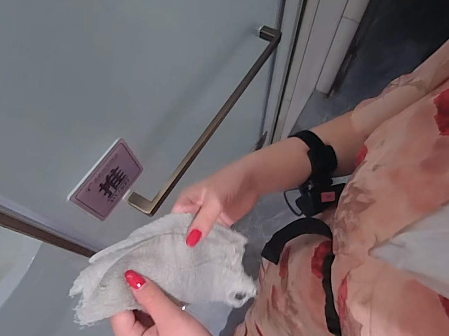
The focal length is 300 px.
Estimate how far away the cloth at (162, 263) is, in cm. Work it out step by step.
Opposite edges: (69, 291), (245, 270)
Real size ~ 18.5 cm
Apparent size = sqrt((245 - 69)**2 + (291 - 270)**2) = 177 px
Depth = focal length * real size / apparent size = 300 * 18.5 / 177 = 31.4 cm
